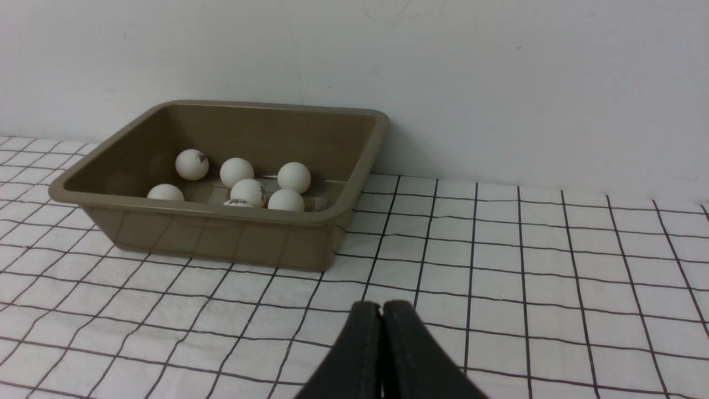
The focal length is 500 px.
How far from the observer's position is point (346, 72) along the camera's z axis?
0.581m

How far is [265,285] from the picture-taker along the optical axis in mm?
489

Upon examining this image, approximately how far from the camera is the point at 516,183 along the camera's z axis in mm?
608

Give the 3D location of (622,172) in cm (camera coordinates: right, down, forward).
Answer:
(28.9, -4.0, 56.6)

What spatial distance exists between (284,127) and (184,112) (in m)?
0.131

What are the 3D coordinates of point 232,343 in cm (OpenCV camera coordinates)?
(-11.4, 11.5, 43.1)

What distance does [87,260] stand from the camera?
54.1 cm

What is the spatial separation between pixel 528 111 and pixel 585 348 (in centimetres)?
26.3

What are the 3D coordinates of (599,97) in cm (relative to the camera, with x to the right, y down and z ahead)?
(24.4, -11.5, 52.6)

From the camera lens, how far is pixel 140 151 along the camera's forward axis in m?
0.588

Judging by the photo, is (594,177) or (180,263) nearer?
(180,263)

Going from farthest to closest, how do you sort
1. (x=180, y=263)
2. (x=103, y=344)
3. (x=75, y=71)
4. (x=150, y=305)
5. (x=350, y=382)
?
(x=75, y=71) > (x=180, y=263) > (x=150, y=305) > (x=103, y=344) > (x=350, y=382)

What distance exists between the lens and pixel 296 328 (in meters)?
0.440

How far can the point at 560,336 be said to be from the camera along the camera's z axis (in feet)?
1.379

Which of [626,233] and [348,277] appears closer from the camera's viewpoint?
[348,277]

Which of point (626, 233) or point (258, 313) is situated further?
point (626, 233)

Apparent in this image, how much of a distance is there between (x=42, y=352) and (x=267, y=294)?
0.195 meters

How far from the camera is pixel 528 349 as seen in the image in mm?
411

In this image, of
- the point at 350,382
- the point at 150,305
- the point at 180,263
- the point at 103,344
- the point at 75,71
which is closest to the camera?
the point at 350,382

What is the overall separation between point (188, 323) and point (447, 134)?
0.349 metres

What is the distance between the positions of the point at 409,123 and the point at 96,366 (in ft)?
1.320

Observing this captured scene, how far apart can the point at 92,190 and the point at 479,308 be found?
1.333 ft

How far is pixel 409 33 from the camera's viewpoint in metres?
0.536
